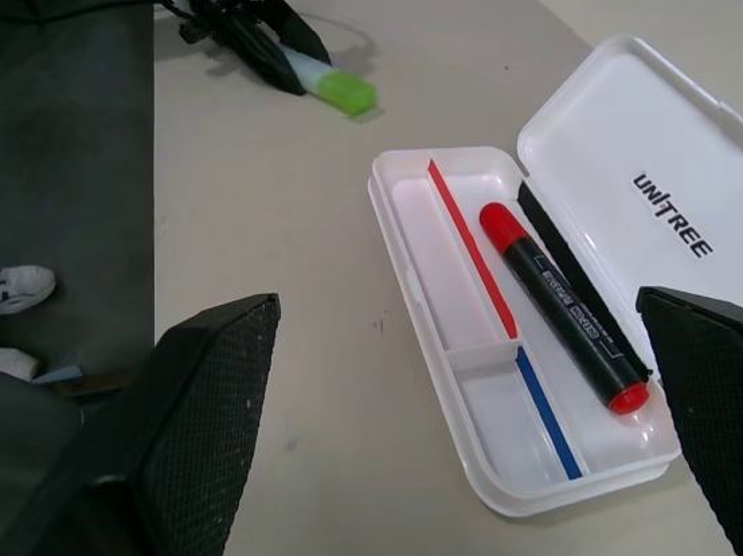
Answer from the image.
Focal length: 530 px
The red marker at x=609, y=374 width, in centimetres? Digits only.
1.7
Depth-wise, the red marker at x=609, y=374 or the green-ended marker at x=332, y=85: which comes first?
red marker
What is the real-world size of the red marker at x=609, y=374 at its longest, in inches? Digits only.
4.8
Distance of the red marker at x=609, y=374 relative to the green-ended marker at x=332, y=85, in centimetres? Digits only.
25.2
